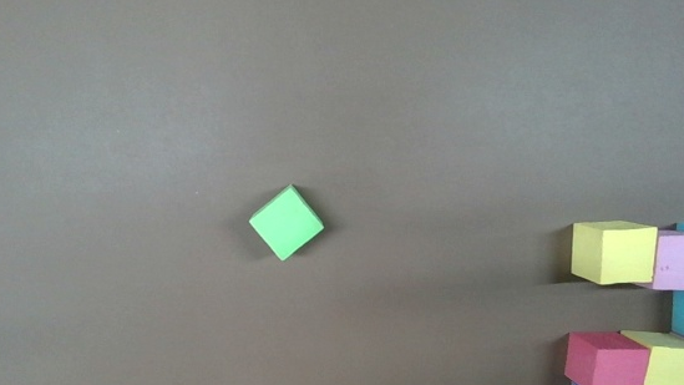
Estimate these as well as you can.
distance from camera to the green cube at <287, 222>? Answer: ~539 millimeters.
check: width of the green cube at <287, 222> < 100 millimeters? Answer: Yes.
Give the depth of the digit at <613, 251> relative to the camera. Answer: ~531 millimeters.
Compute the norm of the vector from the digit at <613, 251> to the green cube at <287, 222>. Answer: ~363 millimeters.
